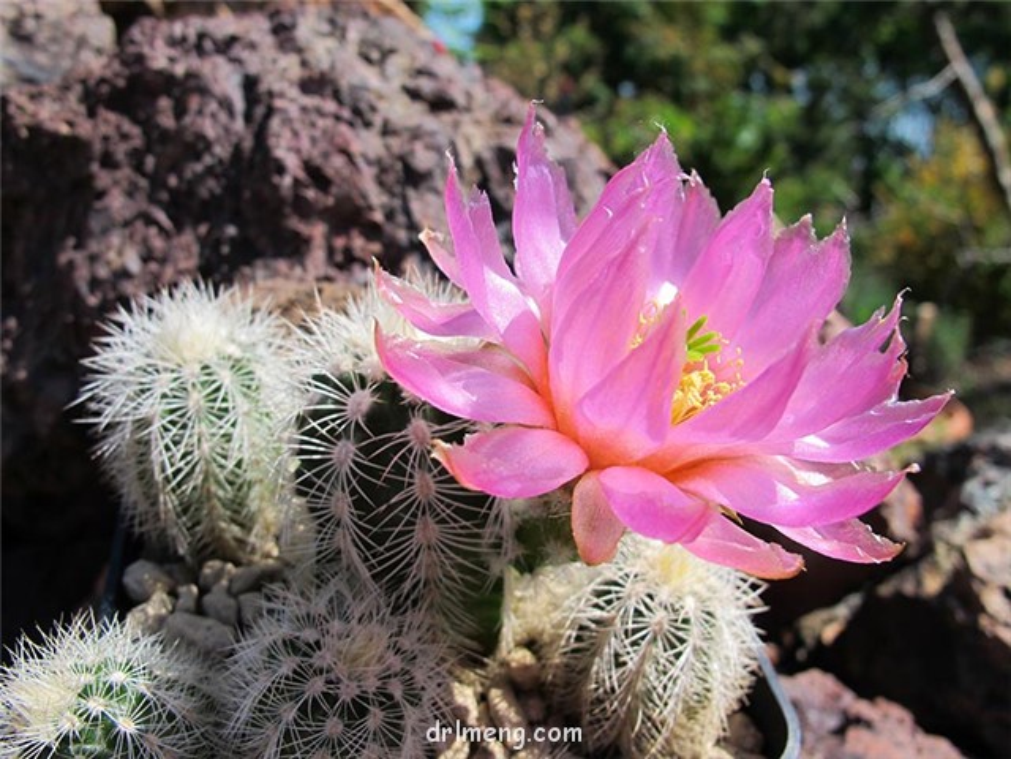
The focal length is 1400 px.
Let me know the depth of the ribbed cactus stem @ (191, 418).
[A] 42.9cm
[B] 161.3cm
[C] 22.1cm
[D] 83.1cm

[C] 22.1cm

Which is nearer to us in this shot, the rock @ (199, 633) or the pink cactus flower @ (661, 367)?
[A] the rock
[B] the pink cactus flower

[B] the pink cactus flower

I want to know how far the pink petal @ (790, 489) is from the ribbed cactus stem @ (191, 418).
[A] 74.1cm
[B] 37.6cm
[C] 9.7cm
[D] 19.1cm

[C] 9.7cm

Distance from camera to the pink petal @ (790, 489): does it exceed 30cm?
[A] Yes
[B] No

[B] No

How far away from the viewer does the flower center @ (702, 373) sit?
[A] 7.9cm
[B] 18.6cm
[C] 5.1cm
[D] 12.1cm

[B] 18.6cm

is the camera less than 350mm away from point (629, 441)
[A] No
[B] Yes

[B] Yes

